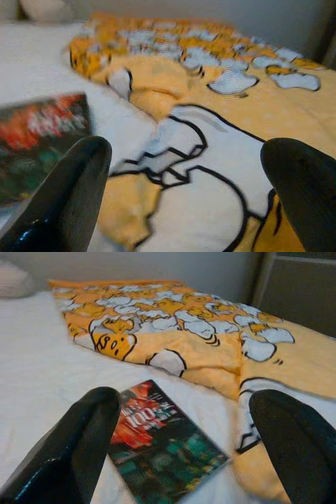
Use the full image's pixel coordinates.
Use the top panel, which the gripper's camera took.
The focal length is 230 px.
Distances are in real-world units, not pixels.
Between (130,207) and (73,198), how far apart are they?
0.175 meters

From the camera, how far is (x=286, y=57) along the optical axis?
29.98 inches

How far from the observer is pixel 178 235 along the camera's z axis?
20.2cm

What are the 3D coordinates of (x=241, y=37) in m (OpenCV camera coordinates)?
(0.317, -0.384, 1.003)

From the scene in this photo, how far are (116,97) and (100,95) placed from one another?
0.117 ft

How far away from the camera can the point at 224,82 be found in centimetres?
41.7

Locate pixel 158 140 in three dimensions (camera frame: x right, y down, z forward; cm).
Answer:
(-1.3, 1.8, 29.7)

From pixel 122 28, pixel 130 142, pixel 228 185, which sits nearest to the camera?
pixel 228 185

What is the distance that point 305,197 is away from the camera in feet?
0.243

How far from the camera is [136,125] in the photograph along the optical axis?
38.0 centimetres

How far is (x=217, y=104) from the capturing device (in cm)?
33.8

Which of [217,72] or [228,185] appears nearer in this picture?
[228,185]

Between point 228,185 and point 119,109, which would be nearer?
point 228,185

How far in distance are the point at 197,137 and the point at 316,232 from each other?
0.215 m

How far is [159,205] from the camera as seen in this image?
230 millimetres

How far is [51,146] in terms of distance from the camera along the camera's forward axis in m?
0.308
